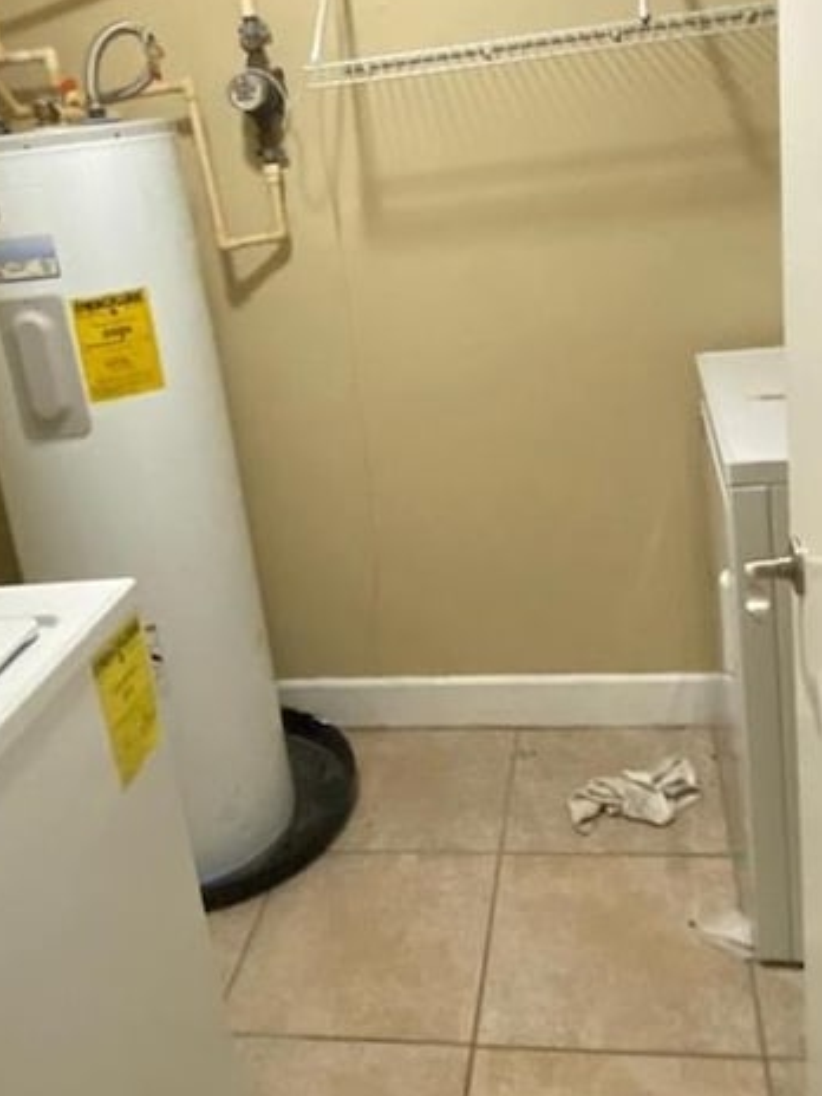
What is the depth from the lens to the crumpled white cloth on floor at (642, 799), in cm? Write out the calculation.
Edges: (570, 822), (700, 785)
Real span across the view ≈ 27.3 cm
Span in pixels = √((700 − 570)² + (822 − 785)²) = 135 px
Focal length ≈ 1090 px
Depth = focal length × real span / span in pixels = 1090 × 27.3 / 135 = 220.4 cm
